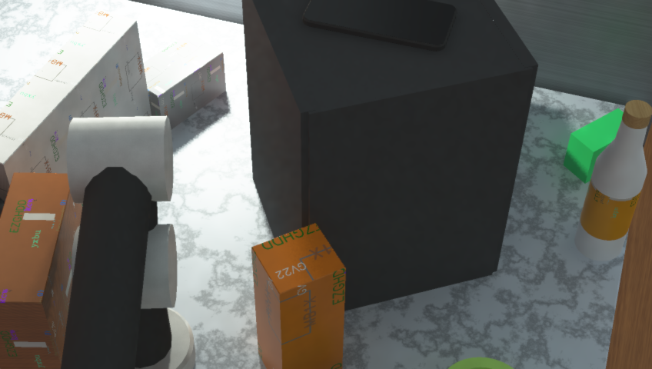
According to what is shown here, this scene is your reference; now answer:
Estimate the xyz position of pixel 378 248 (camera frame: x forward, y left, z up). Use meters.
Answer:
(1.203, -0.060, -0.073)

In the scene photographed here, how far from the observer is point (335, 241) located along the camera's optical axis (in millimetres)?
1171

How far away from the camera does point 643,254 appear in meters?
2.434

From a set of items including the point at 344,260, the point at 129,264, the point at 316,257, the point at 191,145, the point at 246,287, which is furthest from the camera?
the point at 191,145

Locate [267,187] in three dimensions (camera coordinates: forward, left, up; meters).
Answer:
(1.316, 0.073, -0.004)

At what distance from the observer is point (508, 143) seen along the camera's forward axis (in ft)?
3.739

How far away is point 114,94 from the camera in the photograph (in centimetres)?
134.3

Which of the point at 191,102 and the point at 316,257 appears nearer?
the point at 316,257

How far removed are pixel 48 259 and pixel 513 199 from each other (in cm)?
63.0

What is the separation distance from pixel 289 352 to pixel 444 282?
253 millimetres

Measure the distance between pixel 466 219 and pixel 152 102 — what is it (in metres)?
0.482

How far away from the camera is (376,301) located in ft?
4.189

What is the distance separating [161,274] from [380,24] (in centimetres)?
34.1

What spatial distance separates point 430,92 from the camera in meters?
1.048

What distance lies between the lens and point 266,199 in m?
1.342

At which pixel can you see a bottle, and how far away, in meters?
(615,187), 1.232 meters

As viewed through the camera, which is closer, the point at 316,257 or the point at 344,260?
the point at 316,257

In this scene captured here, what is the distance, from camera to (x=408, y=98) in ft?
3.428
